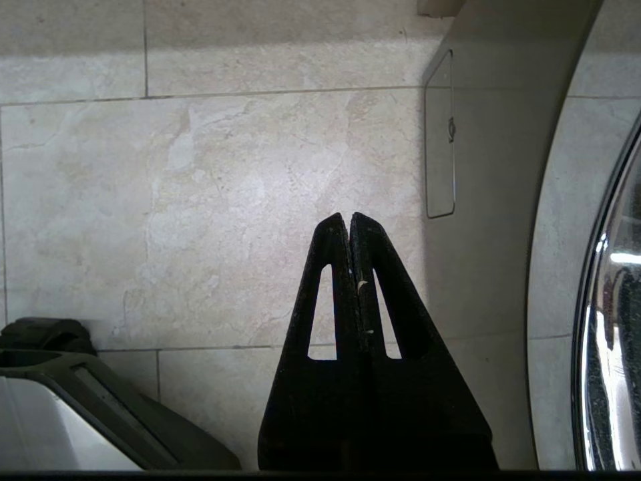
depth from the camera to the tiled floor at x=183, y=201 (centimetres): 57
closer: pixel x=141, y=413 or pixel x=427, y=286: pixel x=141, y=413
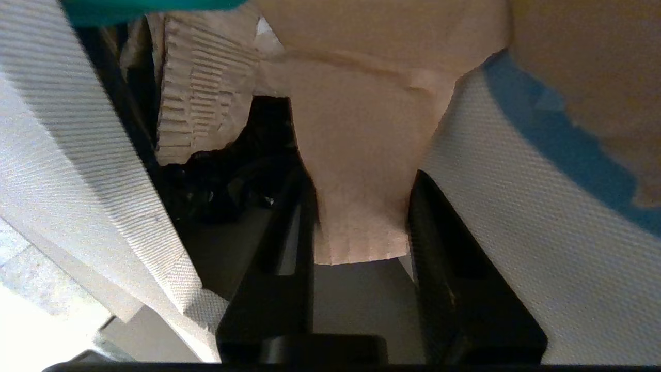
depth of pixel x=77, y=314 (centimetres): 78
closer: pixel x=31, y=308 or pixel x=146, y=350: pixel x=31, y=308
